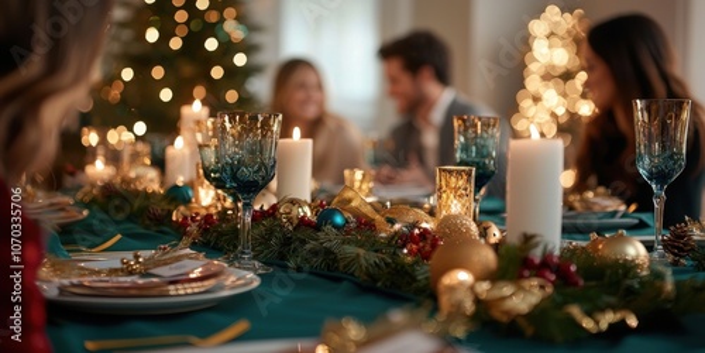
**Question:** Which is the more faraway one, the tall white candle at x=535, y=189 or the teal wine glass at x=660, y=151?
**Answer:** The teal wine glass.

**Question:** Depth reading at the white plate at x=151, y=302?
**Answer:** About 1.62 metres.

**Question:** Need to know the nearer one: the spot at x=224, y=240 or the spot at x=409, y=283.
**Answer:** Going with the spot at x=409, y=283.

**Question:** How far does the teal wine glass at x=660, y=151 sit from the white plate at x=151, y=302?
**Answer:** Around 0.82 metres, point to point.

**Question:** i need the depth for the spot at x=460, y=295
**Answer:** 1.55 metres from the camera.

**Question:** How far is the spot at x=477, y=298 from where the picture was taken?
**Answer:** 1.58 metres, roughly.

